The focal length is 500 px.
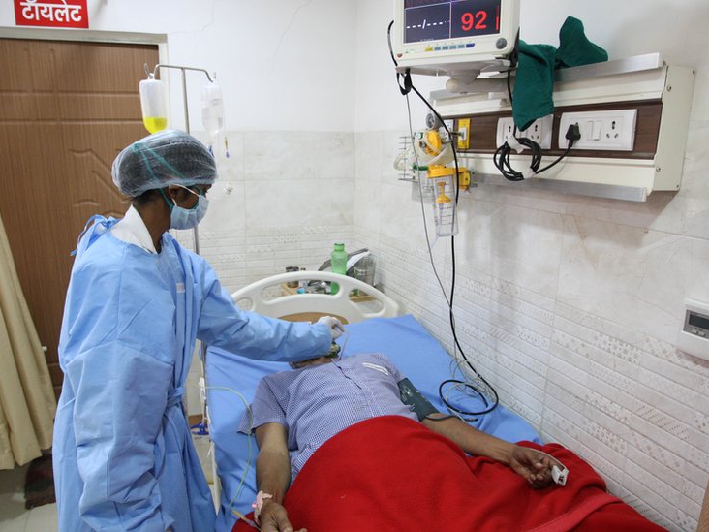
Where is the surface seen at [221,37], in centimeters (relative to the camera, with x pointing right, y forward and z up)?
(-72, 266, 124)

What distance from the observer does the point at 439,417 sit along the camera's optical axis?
5.58 ft

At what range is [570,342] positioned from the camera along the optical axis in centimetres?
158

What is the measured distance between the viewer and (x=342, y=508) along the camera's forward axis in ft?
4.07

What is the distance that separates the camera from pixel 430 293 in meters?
2.34

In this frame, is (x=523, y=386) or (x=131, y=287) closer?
(x=131, y=287)

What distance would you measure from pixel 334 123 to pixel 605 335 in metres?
2.04

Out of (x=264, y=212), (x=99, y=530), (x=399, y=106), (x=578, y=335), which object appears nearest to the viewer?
(x=99, y=530)

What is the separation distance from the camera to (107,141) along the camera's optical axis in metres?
2.65

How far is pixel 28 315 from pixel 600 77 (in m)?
2.68

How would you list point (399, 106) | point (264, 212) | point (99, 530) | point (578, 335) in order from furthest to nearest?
point (264, 212) > point (399, 106) > point (578, 335) > point (99, 530)

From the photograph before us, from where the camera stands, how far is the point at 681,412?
4.16ft

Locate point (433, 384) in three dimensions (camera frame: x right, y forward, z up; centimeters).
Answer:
(31, 199, -47)

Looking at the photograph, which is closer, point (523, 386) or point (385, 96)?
point (523, 386)

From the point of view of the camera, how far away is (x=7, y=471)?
2.60 meters

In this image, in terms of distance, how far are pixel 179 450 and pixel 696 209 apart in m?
1.45

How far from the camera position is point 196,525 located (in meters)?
1.47

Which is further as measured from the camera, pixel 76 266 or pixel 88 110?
pixel 88 110

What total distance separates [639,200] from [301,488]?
1.14 metres

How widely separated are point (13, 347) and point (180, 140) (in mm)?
1791

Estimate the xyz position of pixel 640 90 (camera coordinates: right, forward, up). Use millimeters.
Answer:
(671, 1202, 412)

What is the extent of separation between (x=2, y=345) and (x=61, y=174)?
0.93 metres

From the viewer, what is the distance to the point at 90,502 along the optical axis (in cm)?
107
